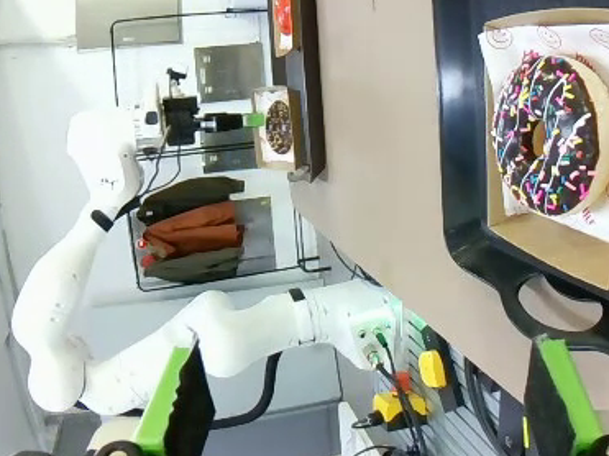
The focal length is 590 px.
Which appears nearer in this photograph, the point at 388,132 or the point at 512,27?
the point at 512,27

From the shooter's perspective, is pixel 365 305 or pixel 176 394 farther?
pixel 365 305

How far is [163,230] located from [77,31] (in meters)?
1.559

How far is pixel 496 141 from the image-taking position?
1.197 feet

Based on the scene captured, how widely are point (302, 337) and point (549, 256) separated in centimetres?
82.1

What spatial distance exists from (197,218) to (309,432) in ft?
6.629

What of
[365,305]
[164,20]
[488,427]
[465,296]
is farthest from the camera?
[164,20]

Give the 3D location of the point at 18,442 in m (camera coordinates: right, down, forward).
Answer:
(-1.994, 1.492, 3.636)

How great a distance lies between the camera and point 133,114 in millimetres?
991

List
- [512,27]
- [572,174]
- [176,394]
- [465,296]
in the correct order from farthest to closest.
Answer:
[465,296], [512,27], [572,174], [176,394]

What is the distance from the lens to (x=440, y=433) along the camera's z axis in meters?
0.999

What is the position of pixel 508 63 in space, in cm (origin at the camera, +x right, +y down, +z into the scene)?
(12.7, -10.4, 35.0)

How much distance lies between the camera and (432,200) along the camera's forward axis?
583mm

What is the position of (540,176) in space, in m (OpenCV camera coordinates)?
(0.135, -0.029, 0.322)

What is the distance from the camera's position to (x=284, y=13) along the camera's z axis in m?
0.948

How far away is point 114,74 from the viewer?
4.047 metres

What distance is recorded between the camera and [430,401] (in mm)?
1015

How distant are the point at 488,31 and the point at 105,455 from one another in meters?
0.352

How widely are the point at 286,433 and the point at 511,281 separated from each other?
4.641 meters

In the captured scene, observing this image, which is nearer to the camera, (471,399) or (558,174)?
(558,174)

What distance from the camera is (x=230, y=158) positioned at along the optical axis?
4.379 meters

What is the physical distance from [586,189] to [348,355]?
908 millimetres

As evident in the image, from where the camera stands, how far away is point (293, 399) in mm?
4798
